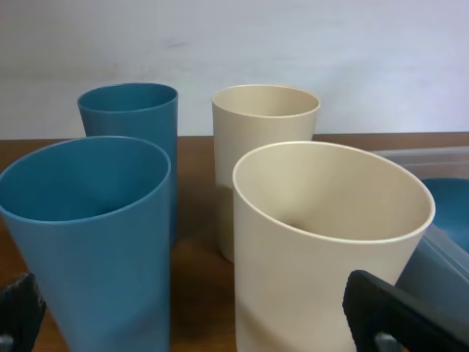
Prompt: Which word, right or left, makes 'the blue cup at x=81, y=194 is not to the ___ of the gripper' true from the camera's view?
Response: right

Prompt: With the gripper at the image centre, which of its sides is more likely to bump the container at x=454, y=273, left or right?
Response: right

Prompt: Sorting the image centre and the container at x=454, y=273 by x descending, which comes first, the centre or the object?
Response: the object

